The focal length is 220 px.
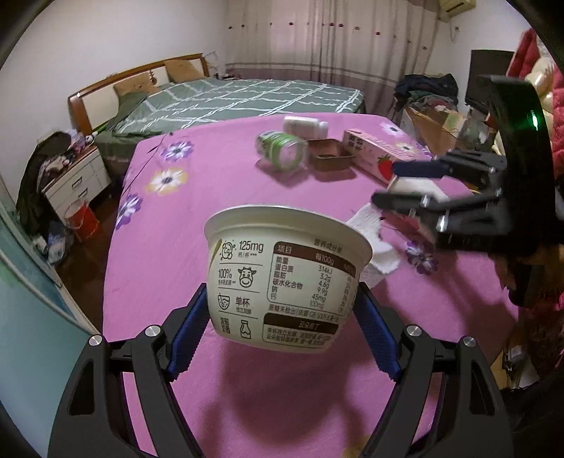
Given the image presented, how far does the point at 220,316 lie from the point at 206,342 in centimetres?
9.3

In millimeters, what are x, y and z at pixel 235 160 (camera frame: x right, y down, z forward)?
(-71, -116, 336)

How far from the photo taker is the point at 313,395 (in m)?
0.125

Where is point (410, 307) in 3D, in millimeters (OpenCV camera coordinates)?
(124, 72, 171)

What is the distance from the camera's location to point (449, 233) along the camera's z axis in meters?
0.098

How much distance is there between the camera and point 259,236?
0.271 feet

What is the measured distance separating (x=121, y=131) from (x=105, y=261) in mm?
902

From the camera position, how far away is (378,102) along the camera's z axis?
230.4 centimetres

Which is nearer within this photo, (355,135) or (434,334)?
(434,334)

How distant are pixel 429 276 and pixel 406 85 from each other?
245.4cm

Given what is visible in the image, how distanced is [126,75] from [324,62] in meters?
2.430

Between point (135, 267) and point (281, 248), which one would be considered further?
point (135, 267)

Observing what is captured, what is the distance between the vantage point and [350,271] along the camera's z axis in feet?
0.295

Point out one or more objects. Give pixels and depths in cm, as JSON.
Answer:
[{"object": "purple table", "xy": [211, 197], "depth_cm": 27.6}, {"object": "yogurt cup", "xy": [285, 278], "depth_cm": 7.8}]

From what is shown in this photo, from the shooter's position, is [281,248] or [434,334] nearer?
[281,248]

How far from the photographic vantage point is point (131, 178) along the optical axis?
31.2cm

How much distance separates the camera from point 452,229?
97 millimetres

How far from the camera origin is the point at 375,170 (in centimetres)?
29.6
